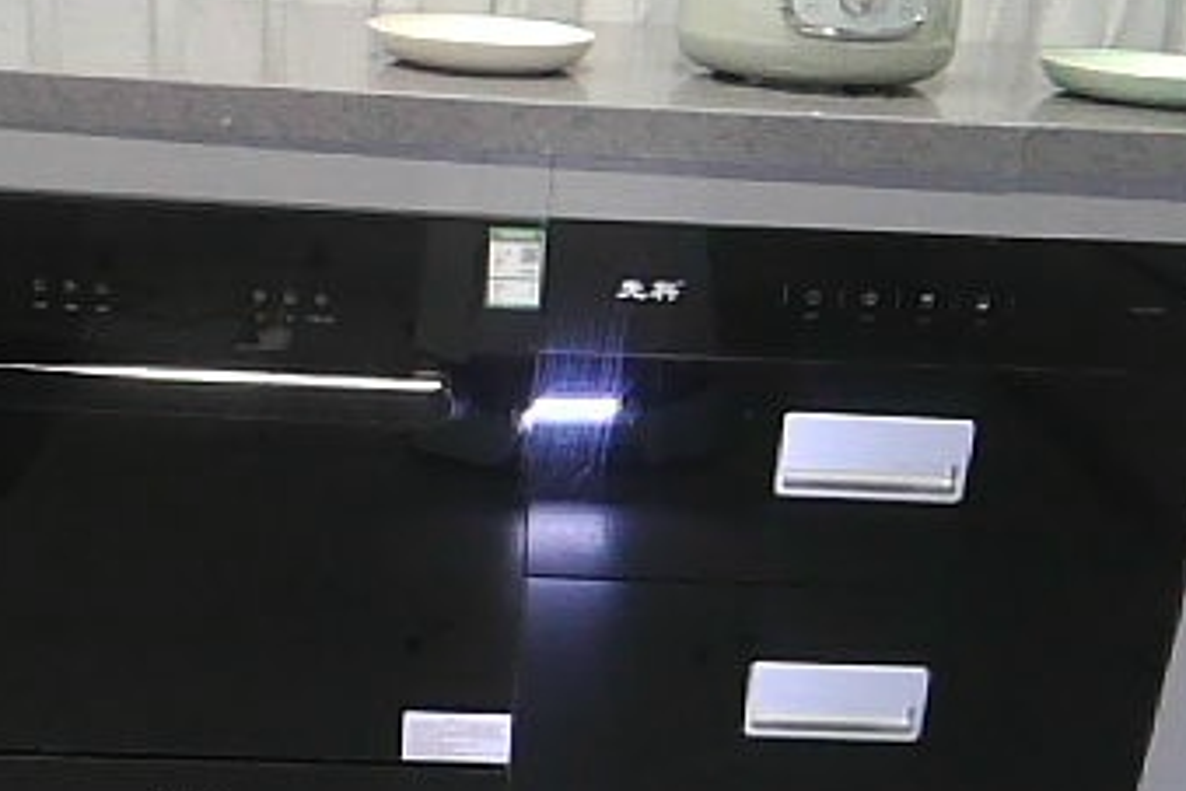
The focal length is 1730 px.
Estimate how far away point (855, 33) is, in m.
1.40
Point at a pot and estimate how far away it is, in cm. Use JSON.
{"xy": [813, 1], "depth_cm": 139.2}
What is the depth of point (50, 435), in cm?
142.9
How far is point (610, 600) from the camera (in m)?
1.52
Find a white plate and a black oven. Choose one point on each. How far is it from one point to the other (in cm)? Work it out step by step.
White plate: at (488, 50), depth ≈ 140.5 cm
Black oven: at (271, 533), depth ≈ 147.6 cm
Difference across the image ≈ 42.8 cm
Depth difference = 147.6 - 140.5 = 7.1 cm
Distance = √(difference across the image² + depth difference²) = √(42.8² + 7.1²) = 43.4 cm
